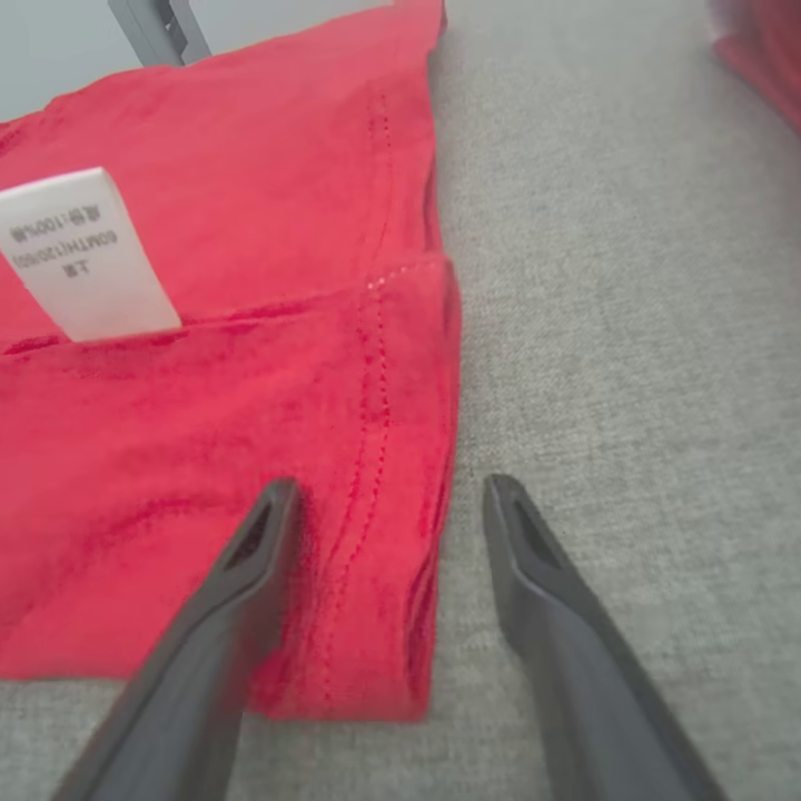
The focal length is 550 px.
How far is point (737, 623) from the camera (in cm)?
7.5
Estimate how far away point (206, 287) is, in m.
0.136
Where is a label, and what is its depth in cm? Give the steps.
Pixel: (77, 254)
Opposite edges: (39, 181), (113, 336)
Size in the image = sqrt((113 - 39)**2 + (336 - 181)**2) = 172 px
Real size ~ 3.1 cm
Depth = focal length * real size / size in the image = 550 * 3.1 / 172 = 9.9 cm
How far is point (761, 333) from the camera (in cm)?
9.5
